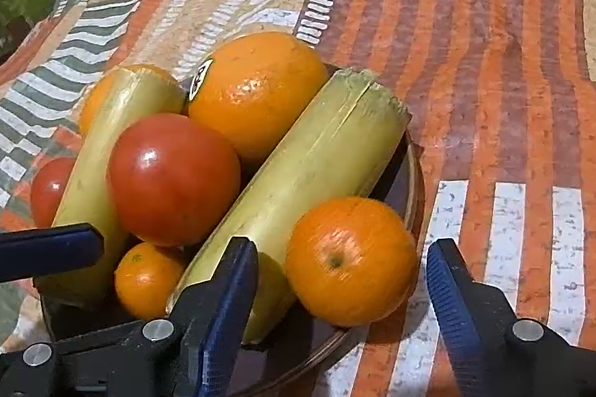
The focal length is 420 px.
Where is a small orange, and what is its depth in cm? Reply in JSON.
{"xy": [351, 262], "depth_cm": 10.6}
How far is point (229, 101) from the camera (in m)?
0.163
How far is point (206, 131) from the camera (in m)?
0.142
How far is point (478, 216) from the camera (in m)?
0.153
